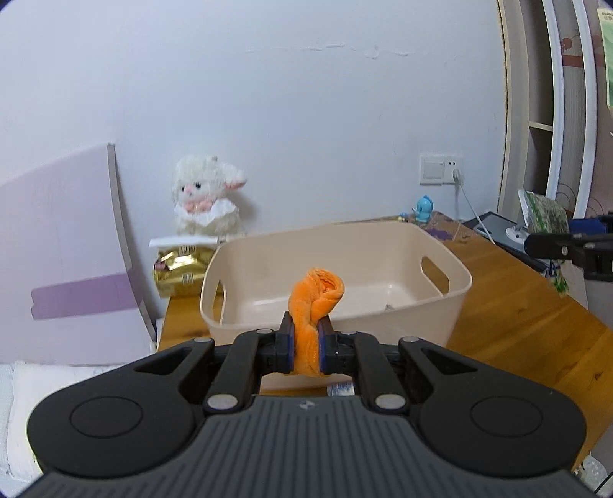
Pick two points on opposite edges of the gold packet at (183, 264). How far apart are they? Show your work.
Physical span ≈ 9.1 cm
Endpoints: (183, 245), (185, 296)
Apparent span = √((185 − 183)² + (296 − 245)²) = 51 px
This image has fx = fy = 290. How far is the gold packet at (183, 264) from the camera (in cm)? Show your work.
Distance = focal length × physical span / apparent span = 290 × 9.1 / 51 = 51.7 cm
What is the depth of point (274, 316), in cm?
43.0
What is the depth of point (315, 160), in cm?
68.0
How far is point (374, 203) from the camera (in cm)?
77.1
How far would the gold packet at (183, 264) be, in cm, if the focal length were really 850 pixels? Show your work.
Distance = focal length × physical span / apparent span = 850 × 9.1 / 51 = 151.7 cm
